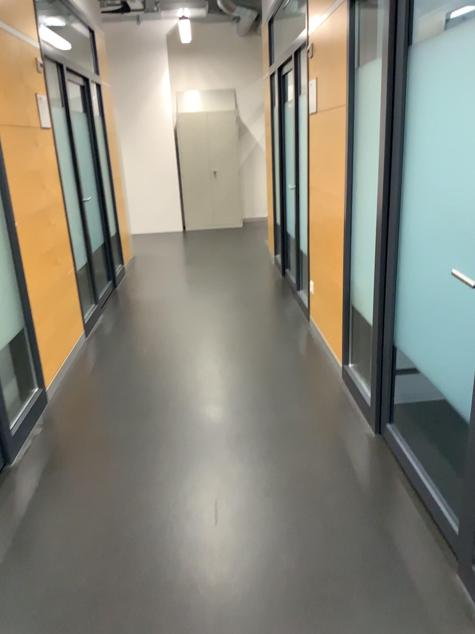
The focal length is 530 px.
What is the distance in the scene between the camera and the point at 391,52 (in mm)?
2096

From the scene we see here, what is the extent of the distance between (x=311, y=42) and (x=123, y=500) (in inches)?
108

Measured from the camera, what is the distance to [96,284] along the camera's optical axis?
4.80 metres

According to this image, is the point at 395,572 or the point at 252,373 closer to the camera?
the point at 395,572

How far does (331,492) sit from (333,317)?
1.52 metres

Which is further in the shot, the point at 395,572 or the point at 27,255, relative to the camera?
the point at 27,255

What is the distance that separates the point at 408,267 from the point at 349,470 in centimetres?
94

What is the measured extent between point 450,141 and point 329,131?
5.36 feet

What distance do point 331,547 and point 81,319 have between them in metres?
2.70

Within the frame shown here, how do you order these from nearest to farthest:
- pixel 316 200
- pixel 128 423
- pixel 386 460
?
1. pixel 386 460
2. pixel 128 423
3. pixel 316 200

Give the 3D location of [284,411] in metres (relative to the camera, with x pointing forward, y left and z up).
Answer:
(2.91, -0.27, -0.56)

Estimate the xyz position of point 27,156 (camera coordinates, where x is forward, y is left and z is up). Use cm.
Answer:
(299, 119, 88)

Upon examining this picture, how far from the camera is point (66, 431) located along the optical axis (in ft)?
9.25

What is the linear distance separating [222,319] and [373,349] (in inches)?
82.1

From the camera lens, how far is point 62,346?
3.50m

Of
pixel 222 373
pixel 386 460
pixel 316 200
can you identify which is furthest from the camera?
pixel 316 200

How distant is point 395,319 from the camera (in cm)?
235

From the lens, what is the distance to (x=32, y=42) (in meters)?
3.17

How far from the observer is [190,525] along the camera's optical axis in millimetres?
2074

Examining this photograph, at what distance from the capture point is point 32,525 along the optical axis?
2.13 metres

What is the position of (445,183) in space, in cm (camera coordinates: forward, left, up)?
(177, -70, 43)

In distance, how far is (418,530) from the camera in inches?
77.6

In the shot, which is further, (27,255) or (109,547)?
(27,255)
